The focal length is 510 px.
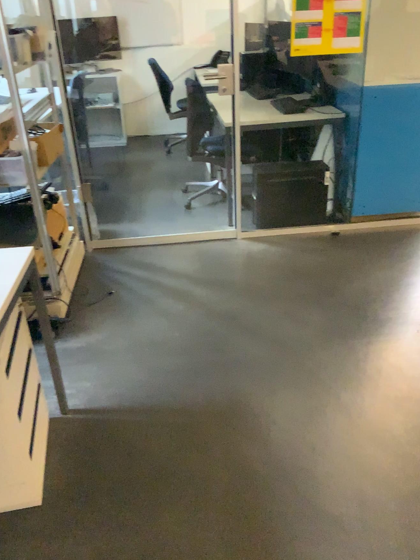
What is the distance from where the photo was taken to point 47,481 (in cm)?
177

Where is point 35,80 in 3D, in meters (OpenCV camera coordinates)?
(-0.86, -0.99, 2.49)

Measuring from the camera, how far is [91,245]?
3.36m

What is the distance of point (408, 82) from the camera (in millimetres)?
3130

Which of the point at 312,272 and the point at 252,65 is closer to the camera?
the point at 312,272

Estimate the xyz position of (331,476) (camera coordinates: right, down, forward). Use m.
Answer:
(0.41, 0.66, 1.75)

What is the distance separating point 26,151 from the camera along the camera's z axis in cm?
233

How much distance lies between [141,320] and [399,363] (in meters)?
1.24

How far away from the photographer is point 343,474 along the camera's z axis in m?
1.75

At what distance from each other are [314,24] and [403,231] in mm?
1449

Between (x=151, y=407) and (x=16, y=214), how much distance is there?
1348mm

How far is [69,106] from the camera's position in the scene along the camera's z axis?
3002 mm

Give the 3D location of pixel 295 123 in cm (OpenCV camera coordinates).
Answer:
(59, -108, 349)

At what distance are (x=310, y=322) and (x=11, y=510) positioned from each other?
1.53 meters

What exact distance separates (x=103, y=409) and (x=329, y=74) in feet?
8.96

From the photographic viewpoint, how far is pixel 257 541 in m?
1.56

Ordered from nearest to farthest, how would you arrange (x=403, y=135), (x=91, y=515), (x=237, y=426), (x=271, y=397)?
(x=91, y=515) → (x=237, y=426) → (x=271, y=397) → (x=403, y=135)

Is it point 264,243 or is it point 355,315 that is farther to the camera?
point 264,243

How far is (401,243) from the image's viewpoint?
329cm

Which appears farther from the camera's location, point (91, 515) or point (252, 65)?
point (252, 65)

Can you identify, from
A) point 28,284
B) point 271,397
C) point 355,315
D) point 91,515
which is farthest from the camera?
point 355,315

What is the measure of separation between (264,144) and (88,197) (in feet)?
4.82

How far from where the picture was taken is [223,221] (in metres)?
3.72
